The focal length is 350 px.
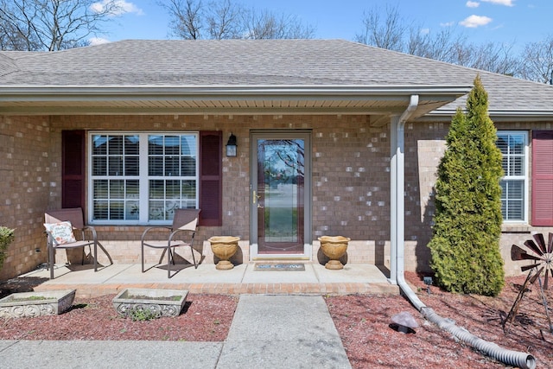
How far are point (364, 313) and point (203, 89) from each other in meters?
3.14

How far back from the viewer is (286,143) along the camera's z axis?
5809mm

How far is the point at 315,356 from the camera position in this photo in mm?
2984

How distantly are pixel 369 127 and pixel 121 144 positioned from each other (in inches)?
160

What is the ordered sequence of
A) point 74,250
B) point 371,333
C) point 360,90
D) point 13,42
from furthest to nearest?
point 13,42 → point 74,250 → point 360,90 → point 371,333

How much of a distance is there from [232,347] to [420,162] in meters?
4.12

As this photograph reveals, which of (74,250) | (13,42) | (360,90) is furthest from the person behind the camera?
(13,42)

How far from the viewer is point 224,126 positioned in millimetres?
5699

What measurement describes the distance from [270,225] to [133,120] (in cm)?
279

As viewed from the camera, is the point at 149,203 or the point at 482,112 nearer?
the point at 482,112

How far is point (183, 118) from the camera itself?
18.6 ft

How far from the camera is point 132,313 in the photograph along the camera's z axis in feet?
12.2

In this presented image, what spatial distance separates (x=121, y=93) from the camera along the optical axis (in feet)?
13.6

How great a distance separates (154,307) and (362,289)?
2.53 m

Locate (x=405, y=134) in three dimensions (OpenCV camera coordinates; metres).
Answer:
(2.07, -0.80, 5.66)

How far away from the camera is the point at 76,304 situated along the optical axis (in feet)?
13.7

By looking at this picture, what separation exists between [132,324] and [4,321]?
1331 millimetres

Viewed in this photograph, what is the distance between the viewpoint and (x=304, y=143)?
5793mm

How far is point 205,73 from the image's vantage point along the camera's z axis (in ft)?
18.0

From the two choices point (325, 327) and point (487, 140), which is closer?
point (325, 327)

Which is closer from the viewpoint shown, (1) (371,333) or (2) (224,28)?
(1) (371,333)

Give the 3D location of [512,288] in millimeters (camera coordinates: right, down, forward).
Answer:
(3381, 1483, 5051)

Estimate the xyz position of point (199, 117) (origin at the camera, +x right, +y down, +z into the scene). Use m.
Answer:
(-1.24, -1.08, 5.67)
